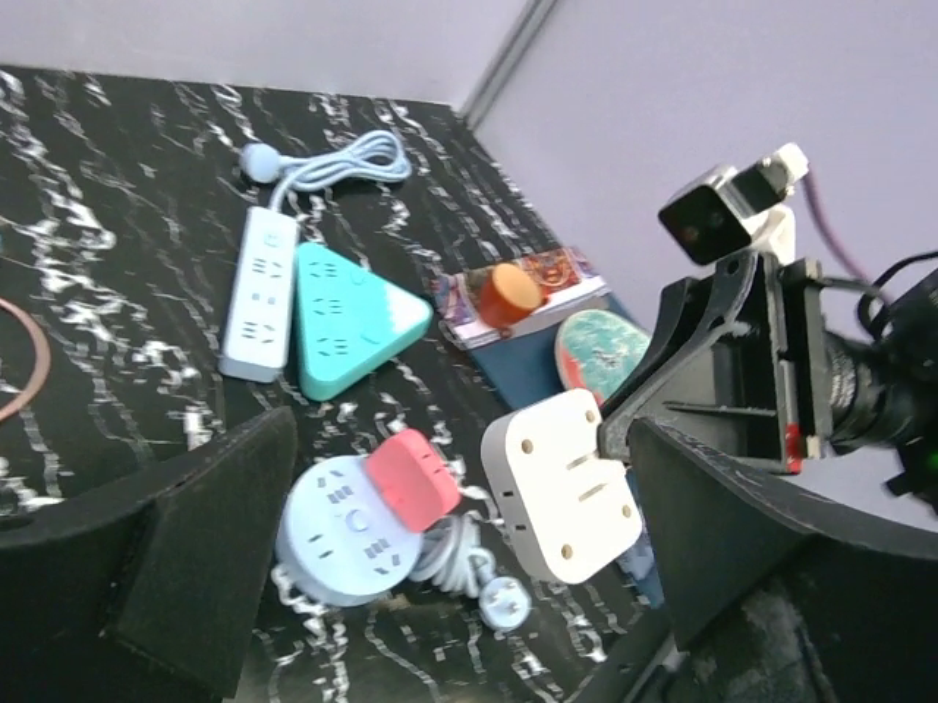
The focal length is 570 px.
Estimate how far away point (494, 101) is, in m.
0.908
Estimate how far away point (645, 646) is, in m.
0.508
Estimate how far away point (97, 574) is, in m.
0.068
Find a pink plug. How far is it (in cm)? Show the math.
Location: (405, 467)
Opposite edges: (384, 441), (441, 516)
Size in pixels = sqrt((441 - 384)^2 + (516 - 441)^2) = 94 px
True size: about 6.4 cm
Depth = focal length * true size / size in pixels = 570 * 6.4 / 94 = 38.8 cm
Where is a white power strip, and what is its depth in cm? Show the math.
Location: (255, 347)
Opposite edges: (234, 290), (291, 300)
Size in pixels = sqrt((291 - 234)^2 + (300 - 290)^2) = 58 px
True size: about 4.6 cm
Depth = focal length * true size / size in pixels = 570 * 4.6 / 58 = 45.2 cm
